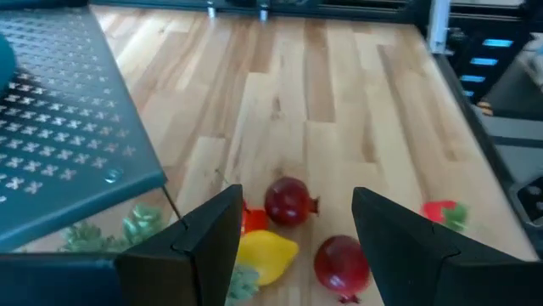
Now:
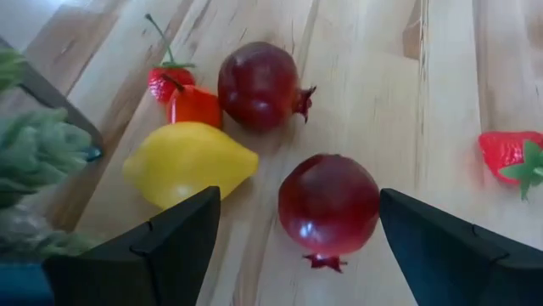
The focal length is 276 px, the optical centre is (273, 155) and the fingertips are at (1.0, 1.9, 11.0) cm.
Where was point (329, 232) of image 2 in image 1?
[347, 279]
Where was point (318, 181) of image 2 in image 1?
[335, 251]
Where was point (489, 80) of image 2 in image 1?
[421, 168]
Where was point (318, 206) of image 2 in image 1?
[338, 266]
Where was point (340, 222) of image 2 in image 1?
[352, 272]
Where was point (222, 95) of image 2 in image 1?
[268, 210]
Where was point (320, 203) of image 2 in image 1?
[338, 264]
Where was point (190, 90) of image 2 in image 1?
[252, 211]
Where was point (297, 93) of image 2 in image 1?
[311, 201]
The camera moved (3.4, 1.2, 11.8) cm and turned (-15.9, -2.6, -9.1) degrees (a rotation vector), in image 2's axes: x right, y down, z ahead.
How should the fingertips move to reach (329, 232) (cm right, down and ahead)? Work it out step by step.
Match in image 1: (347, 279)
Lens distortion: small, but the parallax is too slight for a reliable depth
Depth ≈ 12.1 cm
Right of the camera = (x − centre x) × depth ÷ focal length = (329 − 273) × 12.1 ÷ 276 = 2.5 cm
Down from the camera = (y − centre y) × depth ÷ focal length = (232 − 155) × 12.1 ÷ 276 = 3.4 cm
Offset = (right, down, depth) − fingertips = (2.5, 3.4, 12.1) − (1.0, 1.9, 11.0) = (1.5, 1.5, 1.1) cm
Would the fingertips close on that exact spot? maybe
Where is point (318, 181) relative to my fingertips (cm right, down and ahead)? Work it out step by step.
Match in image 1: (335, 251)
Lens distortion: small
Without the rotation = (335, 251) rotated by (15.9, 2.6, 9.1) degrees = (335, 181)
Disparity in x = 335 − 318 = 17 px
Pixels from centre = 335 − 273 = 62 px
Depth = (focal length × move right − pixels from centre × move ahead) ÷ disparity = (276 × 3.4 − 62 × 11.8) ÷ 17 = (938.4 − 731.6) ÷ 17 = 206.8 ÷ 17 = 12.2 cm
Right of the camera = (x − centre x) × depth ÷ focal length = (318 − 273) × 12.2 ÷ 276 = 2.0 cm
Down from the camera = (y − centre y) × depth ÷ focal length = (181 − 155) × 12.2 ÷ 276 = 1.1 cm
Offset = (right, down, depth) − fingertips = (2.0, 1.1, 12.2) − (1.0, 1.9, 11.0) = (1.0, -0.8, 1.2) cm
Would the fingertips close on that exact spot? maybe
